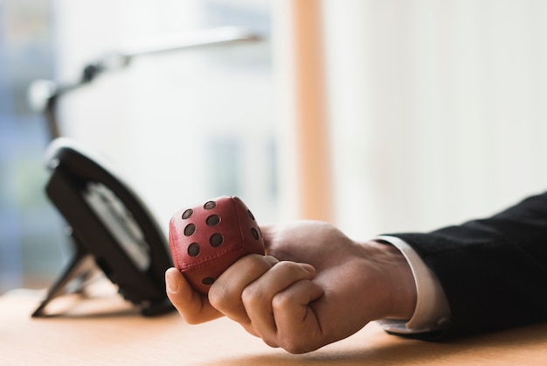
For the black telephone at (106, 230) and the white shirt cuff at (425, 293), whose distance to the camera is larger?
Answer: the black telephone
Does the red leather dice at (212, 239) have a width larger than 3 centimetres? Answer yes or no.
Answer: yes
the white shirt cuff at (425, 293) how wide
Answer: 7.3 centimetres
